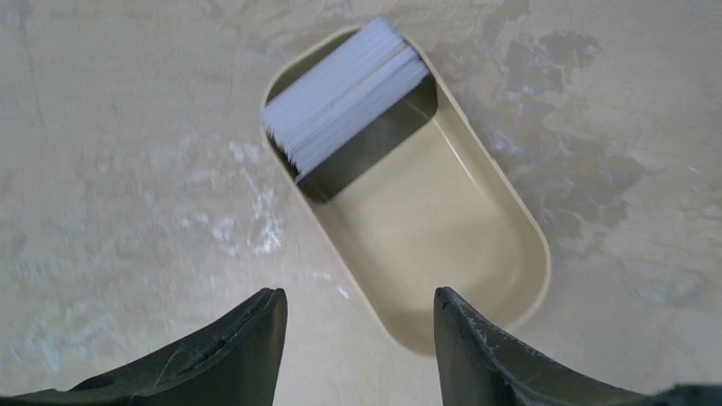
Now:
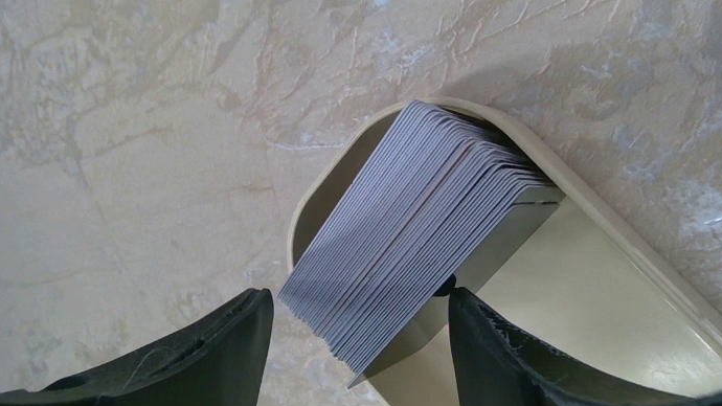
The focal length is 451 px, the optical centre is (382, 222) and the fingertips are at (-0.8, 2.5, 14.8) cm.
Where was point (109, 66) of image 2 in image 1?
out of view
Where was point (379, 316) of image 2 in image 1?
[319, 140]
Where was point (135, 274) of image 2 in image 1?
[51, 129]
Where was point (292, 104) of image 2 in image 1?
[266, 26]
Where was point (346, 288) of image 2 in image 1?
[307, 119]
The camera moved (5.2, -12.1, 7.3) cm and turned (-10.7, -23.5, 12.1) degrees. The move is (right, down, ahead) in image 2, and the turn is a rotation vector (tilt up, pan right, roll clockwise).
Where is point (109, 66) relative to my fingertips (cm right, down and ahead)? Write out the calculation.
Match in image 1: out of view, so can't triangulate
Estimated depth ≈ 25.0 cm
Right of the camera ≈ -15.3 cm
Down from the camera ≈ -8.7 cm
From the fingertips = (right, down, depth) − fingertips = (-15.3, -8.7, 25.0) − (-0.8, 2.5, 14.8) = (-14.5, -11.2, 10.2) cm
Between the fingers? no
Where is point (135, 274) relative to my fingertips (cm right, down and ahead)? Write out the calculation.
Match in image 1: (51, 129)
Lens distortion: small
Corrected for the turn = (51, 129) rotated by (10.7, 23.5, -12.1) degrees = (254, 107)
Parallax in y = 107 − 274 = -167 px
Pixels from centre = 107 − 222 = -115 px
Depth = (focal length × move down − pixels from centre × move ahead) ÷ parallax = (451 × (-12.1) − (-115) × 7.3) ÷ (-167) = (-5457.1 − (-839.5)) ÷ (-167) = -4617.6 ÷ (-167) = 27.7 cm
Right of the camera ≈ -15.3 cm
Down from the camera ≈ 3.3 cm
From the fingertips = (right, down, depth) − fingertips = (-15.3, 3.3, 27.7) − (-0.8, 2.5, 14.8) = (-14.5, 0.8, 12.9) cm
Between the fingers? no
